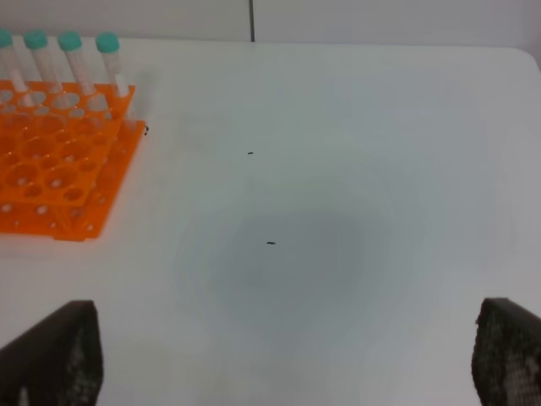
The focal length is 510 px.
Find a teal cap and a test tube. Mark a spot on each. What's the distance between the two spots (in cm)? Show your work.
Teal cap: at (35, 38), depth ≈ 47.9 cm
Test tube: at (8, 55), depth ≈ 47.8 cm
Offset in the image plane ≈ 2.8 cm
Depth offset = 47.9 - 47.8 = 0.1 cm
Total distance = √(offset in the image plane² + depth offset²) = √(2.8² + 0.1²) = 2.8 cm
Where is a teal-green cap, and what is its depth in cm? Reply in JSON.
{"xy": [107, 40], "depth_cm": 48.0}
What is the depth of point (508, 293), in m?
0.437
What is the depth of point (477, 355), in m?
0.120
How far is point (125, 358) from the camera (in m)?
0.396
